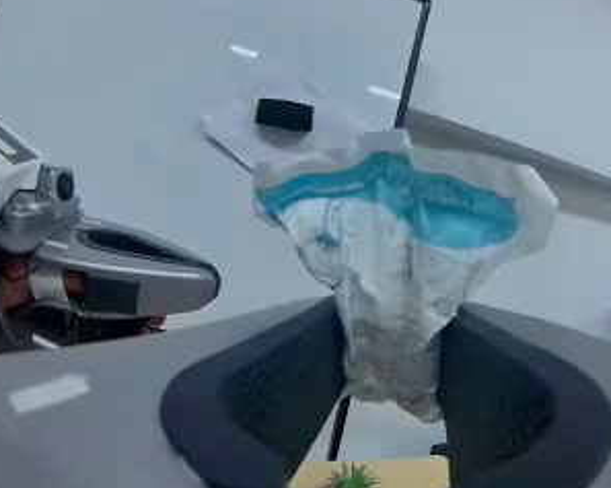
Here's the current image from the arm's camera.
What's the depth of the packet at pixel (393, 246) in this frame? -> 9.0 cm from the camera.
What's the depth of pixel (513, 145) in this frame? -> 85.1 cm from the camera.
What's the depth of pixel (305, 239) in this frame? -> 10.4 cm from the camera.
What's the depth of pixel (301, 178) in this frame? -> 10.3 cm from the camera.
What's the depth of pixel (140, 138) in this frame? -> 62.6 cm from the camera.
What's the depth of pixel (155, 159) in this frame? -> 63.3 cm from the camera.
